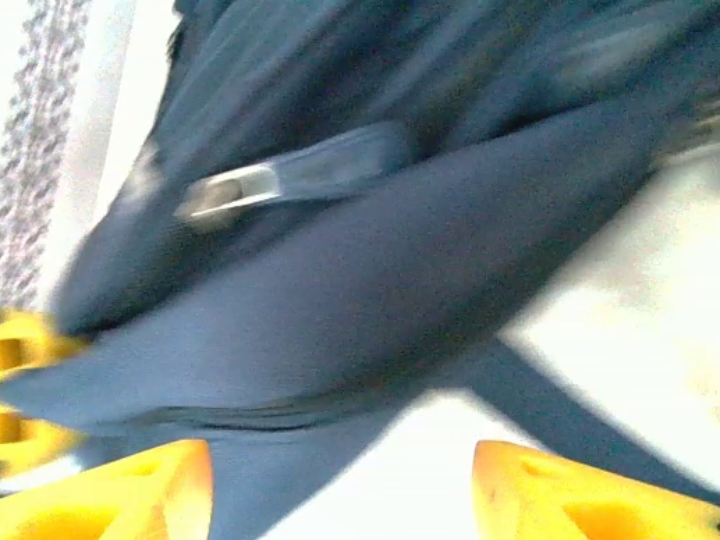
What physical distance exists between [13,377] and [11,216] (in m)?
0.610

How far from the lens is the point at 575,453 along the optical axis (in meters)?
0.204

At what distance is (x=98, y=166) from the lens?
2.313ft

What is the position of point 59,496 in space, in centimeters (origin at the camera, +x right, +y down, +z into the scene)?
(-3.9, 2.9, 6.9)

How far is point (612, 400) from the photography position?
212 millimetres

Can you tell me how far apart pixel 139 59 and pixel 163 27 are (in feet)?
0.206

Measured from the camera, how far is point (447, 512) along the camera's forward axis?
10.21 inches

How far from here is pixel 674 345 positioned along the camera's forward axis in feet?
0.653

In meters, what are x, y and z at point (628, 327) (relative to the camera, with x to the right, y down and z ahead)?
(0.102, 0.022, 0.211)

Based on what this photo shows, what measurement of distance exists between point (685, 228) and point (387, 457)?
0.177 m

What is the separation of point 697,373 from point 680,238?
1.89 inches

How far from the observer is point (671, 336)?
0.200 meters

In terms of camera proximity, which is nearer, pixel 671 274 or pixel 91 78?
pixel 671 274

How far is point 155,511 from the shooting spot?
0.067 m

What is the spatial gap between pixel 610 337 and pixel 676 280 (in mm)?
32

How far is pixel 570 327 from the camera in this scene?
0.227m

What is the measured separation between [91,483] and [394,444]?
0.230m

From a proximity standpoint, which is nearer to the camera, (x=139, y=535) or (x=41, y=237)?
(x=139, y=535)

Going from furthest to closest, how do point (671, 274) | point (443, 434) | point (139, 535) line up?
point (443, 434) → point (671, 274) → point (139, 535)

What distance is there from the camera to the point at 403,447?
11.11 inches

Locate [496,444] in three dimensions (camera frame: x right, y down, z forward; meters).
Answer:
(0.022, 0.028, 0.087)

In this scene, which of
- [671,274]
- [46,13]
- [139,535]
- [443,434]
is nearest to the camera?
[139,535]

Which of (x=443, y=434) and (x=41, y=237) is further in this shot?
(x=41, y=237)
